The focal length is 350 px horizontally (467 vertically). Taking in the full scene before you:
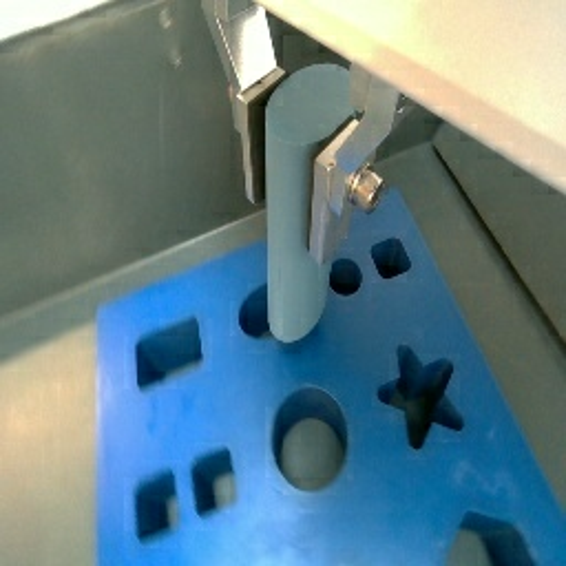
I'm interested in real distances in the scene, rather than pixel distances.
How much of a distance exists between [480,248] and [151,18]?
0.285 m

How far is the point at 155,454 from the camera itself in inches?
7.76

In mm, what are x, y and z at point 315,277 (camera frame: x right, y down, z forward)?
(18, -2, 166)

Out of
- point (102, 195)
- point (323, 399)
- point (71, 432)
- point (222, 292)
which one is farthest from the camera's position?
point (102, 195)

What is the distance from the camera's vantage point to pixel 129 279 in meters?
0.313

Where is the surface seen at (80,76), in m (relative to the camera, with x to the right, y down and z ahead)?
(-0.137, -0.108, 0.238)

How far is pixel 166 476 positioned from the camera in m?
0.196

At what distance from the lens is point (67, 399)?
0.272 meters

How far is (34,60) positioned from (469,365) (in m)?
0.310

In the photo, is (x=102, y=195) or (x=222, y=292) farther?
(x=102, y=195)

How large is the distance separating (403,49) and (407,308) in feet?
0.548

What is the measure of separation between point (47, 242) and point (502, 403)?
13.45 inches

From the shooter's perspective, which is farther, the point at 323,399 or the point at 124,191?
the point at 124,191

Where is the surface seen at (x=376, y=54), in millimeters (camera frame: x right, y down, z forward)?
(21, -36, 71)

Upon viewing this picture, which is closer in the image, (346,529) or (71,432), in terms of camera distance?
(346,529)

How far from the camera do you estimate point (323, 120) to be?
0.119m

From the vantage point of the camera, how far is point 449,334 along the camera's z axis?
0.207 m

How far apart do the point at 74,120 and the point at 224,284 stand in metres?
0.144

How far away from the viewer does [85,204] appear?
0.927 ft

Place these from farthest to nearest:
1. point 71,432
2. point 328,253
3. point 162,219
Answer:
point 162,219 → point 71,432 → point 328,253

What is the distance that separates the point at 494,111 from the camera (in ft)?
0.197

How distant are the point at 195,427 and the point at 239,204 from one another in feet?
0.552

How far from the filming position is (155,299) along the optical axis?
0.241 metres
